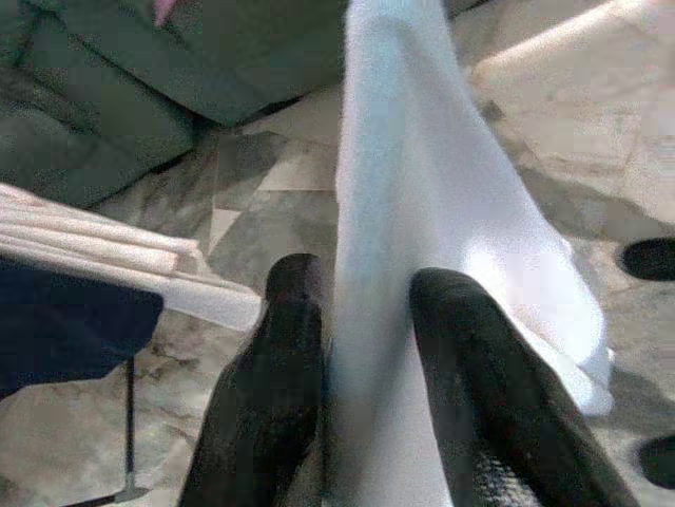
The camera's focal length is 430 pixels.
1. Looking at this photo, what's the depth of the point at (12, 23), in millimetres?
Roughly 816 mm.
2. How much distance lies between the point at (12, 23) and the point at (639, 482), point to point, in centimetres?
Roughly 131.0 cm.
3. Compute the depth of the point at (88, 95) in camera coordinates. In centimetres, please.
Roughly 95.3 cm.
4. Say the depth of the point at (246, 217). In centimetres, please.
Roughly 104.6 cm.
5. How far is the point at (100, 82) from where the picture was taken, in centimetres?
Roughly 93.4 cm.
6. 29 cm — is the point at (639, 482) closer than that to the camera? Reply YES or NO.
NO.
